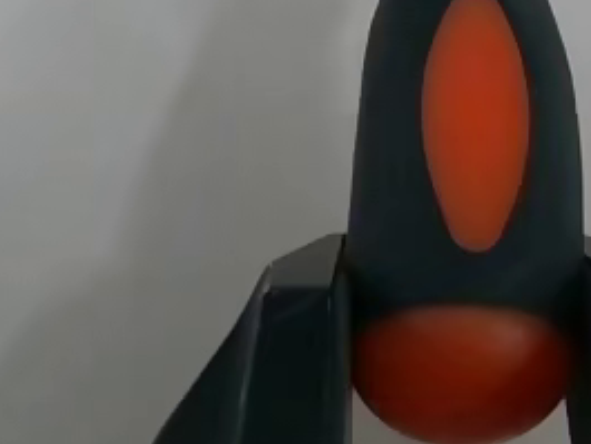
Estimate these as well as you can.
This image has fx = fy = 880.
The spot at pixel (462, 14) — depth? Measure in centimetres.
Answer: Roughly 9.3 cm.
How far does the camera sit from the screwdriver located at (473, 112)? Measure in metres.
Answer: 0.087 m, roughly.
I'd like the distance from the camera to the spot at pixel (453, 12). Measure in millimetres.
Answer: About 93 mm from the camera.
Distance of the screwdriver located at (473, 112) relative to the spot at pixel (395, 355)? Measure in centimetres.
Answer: 2.6 cm
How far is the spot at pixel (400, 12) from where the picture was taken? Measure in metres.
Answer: Around 0.096 m.
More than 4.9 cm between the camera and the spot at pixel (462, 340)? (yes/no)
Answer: yes
